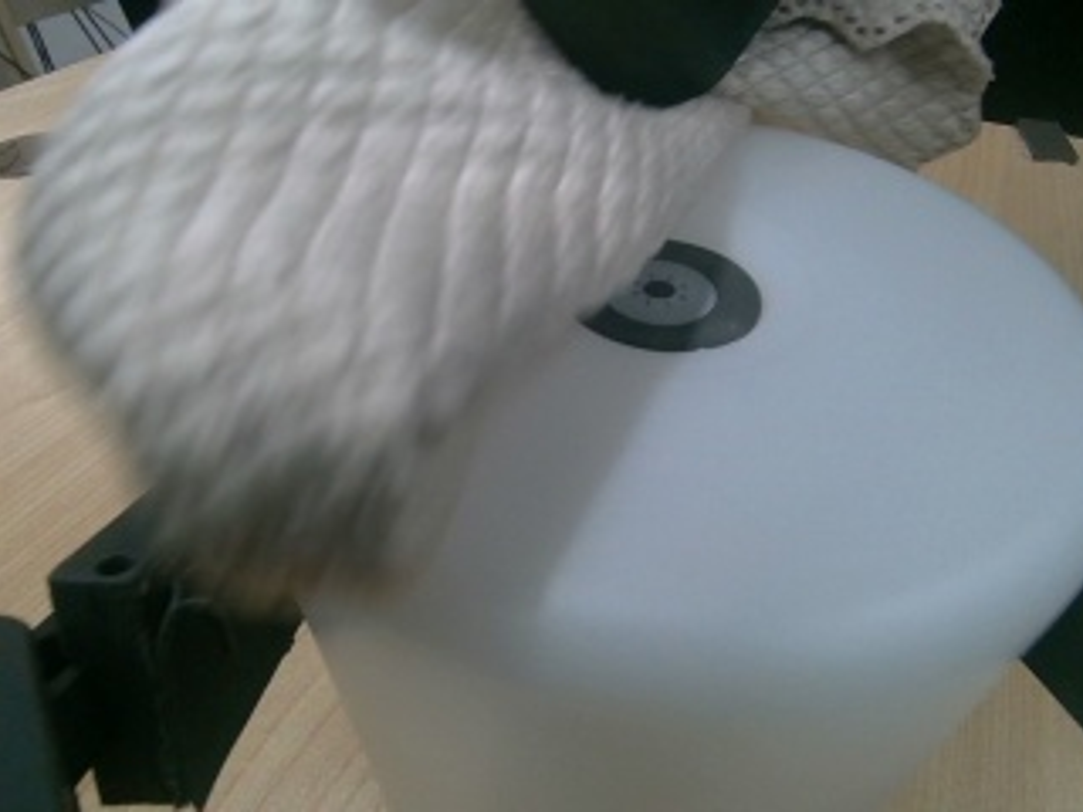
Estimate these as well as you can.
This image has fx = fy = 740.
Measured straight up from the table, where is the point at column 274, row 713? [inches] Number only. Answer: 0.0
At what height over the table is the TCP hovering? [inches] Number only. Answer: 3.0
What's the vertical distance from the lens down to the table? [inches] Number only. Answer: 6.4
